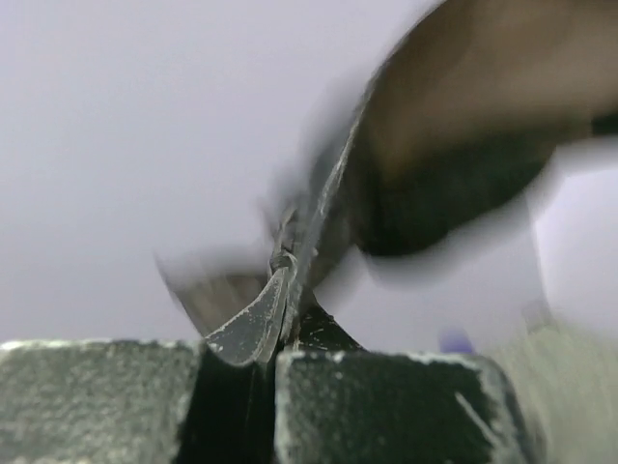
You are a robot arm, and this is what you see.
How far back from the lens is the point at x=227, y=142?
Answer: Somewhere near 58.8 cm.
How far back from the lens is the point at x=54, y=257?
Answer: Somewhere near 53.7 cm.
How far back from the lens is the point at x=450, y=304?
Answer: Somewhere near 84.9 cm.
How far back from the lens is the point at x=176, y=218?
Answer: Somewhere near 58.9 cm.
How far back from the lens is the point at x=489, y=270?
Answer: Somewhere near 86.3 cm.
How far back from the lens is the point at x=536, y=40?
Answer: Somewhere near 15.9 cm.
